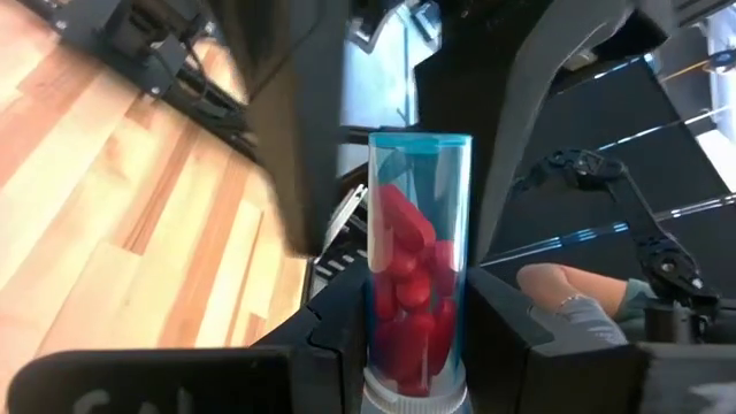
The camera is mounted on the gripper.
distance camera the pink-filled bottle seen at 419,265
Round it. 3 inches.
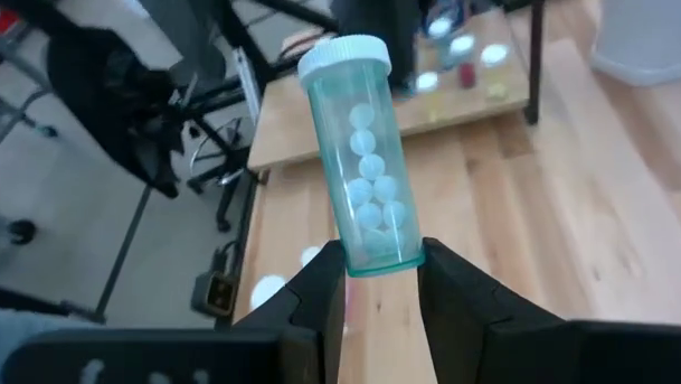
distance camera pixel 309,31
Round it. 31 inches.
